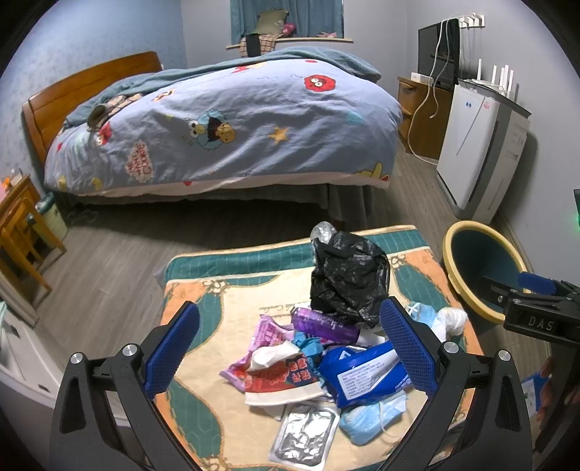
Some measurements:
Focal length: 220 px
- greater camera distance (the spot at pixel (441, 145), the spot at pixel (366, 172)): the spot at pixel (441, 145)
- true distance the spot at pixel (411, 201) to the spot at pixel (441, 145): 679mm
- the spot at pixel (103, 211) camera range: 982mm
- viewer distance to the spot at pixel (459, 176): 767mm
